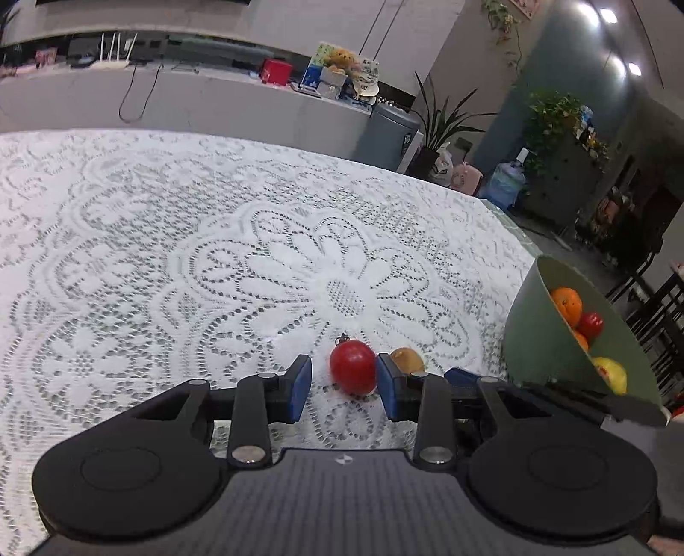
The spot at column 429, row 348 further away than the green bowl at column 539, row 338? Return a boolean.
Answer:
True
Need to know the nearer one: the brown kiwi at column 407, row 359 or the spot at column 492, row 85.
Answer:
brown kiwi at column 407, row 359
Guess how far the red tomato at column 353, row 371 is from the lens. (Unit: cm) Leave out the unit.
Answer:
16.3
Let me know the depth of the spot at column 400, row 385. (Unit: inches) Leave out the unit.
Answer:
4.2
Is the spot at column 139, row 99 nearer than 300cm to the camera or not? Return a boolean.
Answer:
True
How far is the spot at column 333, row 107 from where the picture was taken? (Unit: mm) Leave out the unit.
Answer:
1453
